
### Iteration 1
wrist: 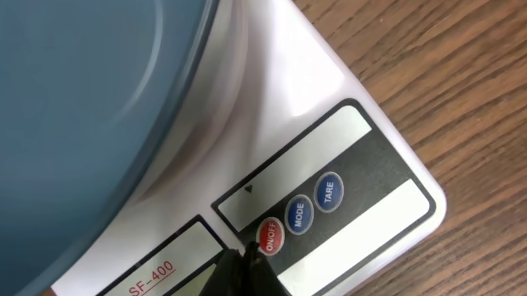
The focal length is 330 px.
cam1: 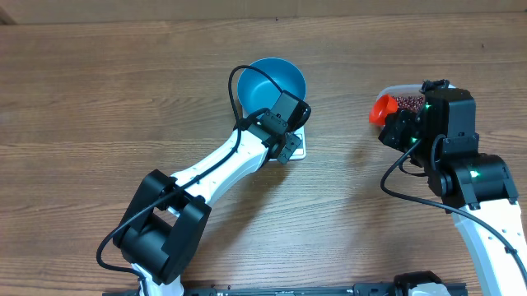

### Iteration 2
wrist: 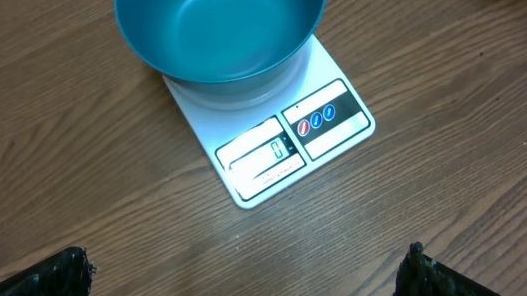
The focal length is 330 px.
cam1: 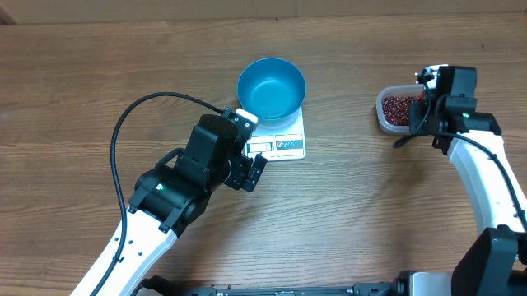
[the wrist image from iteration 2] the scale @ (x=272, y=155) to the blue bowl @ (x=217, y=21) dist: 14 centimeters.

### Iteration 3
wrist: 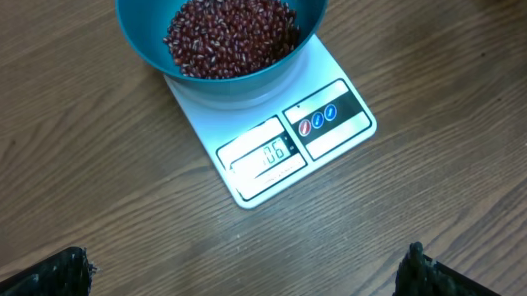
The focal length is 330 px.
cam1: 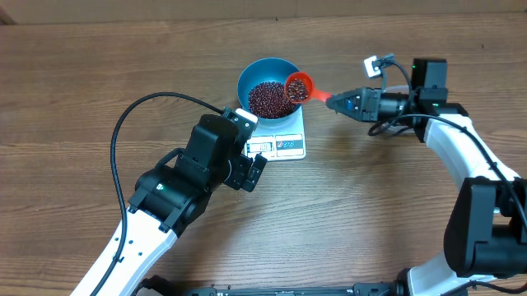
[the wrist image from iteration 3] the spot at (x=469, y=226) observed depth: 30 centimeters.
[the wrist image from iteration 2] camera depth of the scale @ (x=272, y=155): 30 centimeters.
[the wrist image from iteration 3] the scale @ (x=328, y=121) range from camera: 31 centimeters.
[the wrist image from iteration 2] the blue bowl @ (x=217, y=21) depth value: 31 centimeters.
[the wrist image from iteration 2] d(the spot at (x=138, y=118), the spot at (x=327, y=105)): 19 centimeters.
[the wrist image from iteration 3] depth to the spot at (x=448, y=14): 36 centimeters.
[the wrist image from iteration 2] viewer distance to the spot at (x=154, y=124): 33 centimeters.
